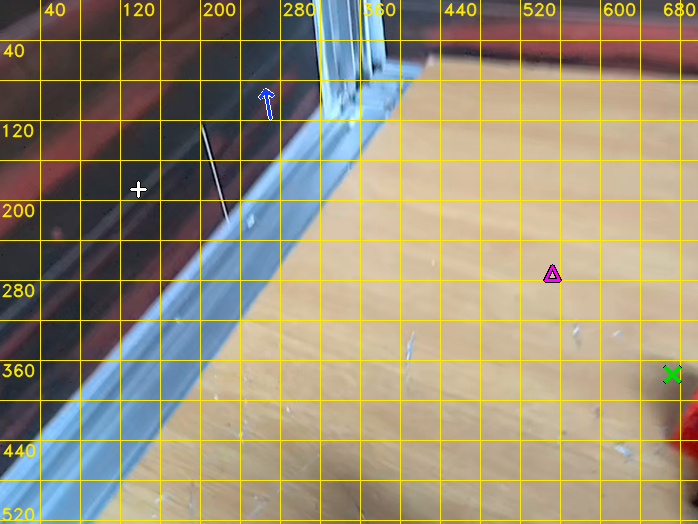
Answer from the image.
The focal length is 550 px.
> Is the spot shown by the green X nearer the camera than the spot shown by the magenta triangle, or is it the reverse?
The spot shown by the green X.
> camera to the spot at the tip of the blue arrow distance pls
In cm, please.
43.5 centimeters.
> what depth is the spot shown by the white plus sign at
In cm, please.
33.7 centimeters.
